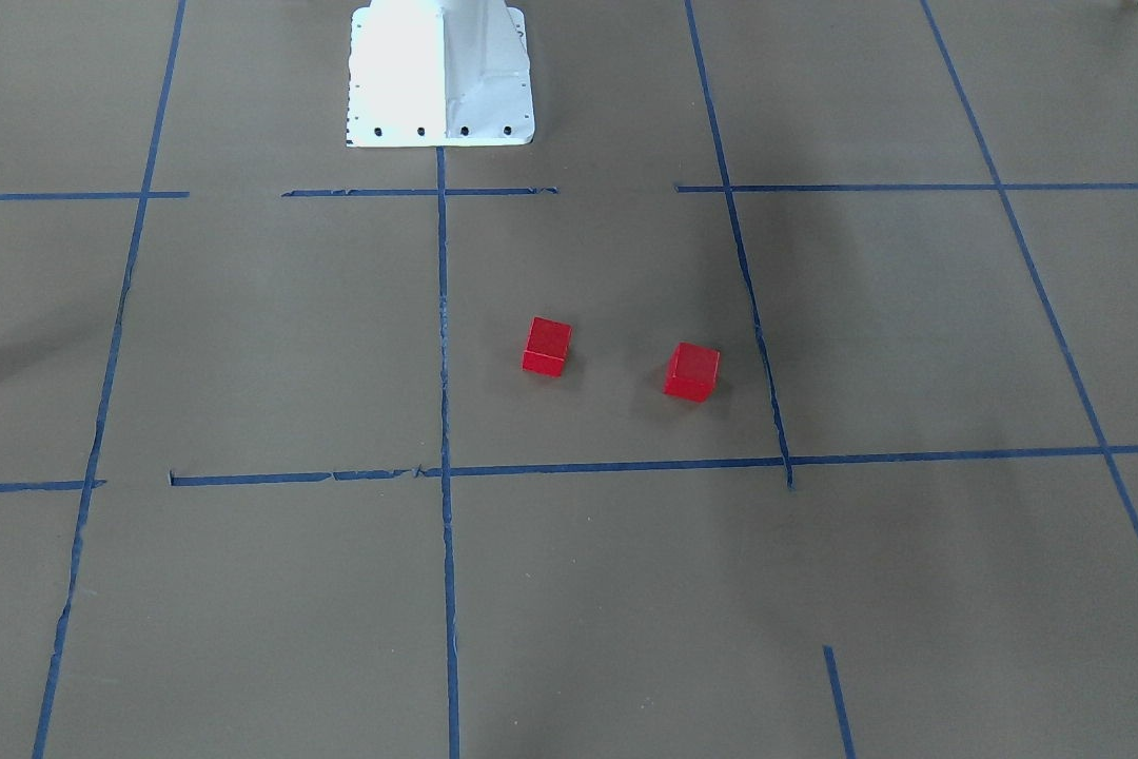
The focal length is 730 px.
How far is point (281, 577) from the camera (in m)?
0.78
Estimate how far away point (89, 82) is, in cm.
105.7
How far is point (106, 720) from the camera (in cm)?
71.8
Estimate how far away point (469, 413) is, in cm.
86.6
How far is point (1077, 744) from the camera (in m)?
0.75
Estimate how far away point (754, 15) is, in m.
1.17
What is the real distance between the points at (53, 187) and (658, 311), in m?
0.82
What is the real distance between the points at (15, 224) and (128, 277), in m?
0.18
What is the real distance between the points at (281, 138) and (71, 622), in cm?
66.1
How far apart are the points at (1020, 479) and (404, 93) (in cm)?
93.7
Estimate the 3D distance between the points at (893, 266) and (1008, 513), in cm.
34.2
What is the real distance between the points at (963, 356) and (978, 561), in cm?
26.4
